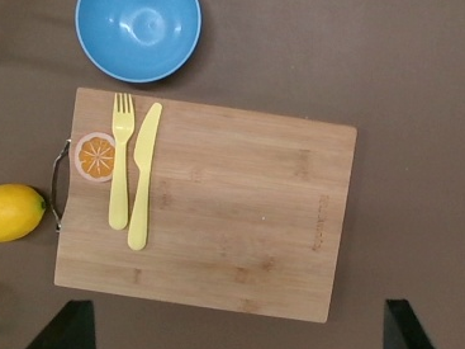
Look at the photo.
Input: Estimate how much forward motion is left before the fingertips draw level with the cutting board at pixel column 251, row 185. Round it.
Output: Counting only the direction the gripper points, the cutting board at pixel column 251, row 185 is ahead of the jaw tips by 41 cm.
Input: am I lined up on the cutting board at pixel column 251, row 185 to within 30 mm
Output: no
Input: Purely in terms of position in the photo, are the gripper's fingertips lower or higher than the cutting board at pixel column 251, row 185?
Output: In the photo, the gripper's fingertips appear lower than the cutting board at pixel column 251, row 185.
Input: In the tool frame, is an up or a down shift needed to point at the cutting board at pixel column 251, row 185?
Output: For pointing at the cutting board at pixel column 251, row 185, the required vertical shift in gripper coordinates is down.
